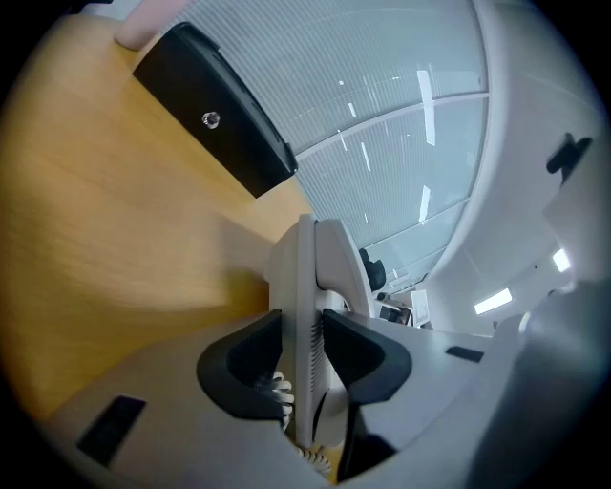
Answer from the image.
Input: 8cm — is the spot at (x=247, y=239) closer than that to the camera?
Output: Nope
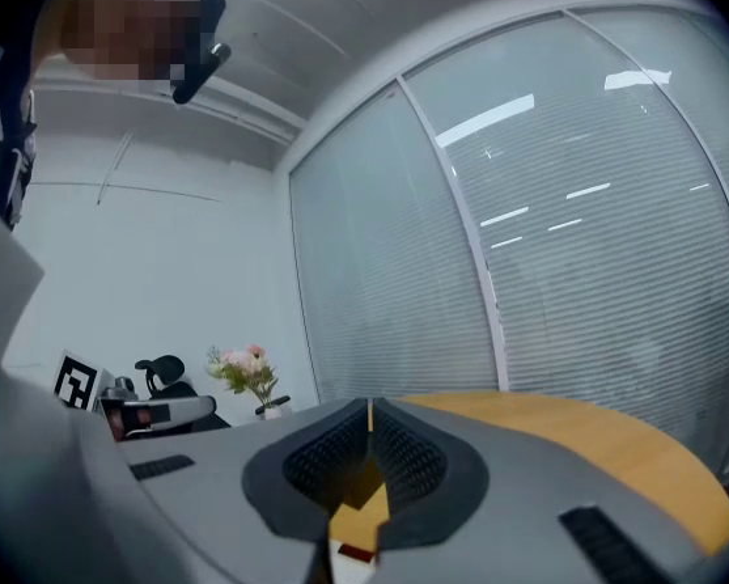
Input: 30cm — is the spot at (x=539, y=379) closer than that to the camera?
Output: Nope
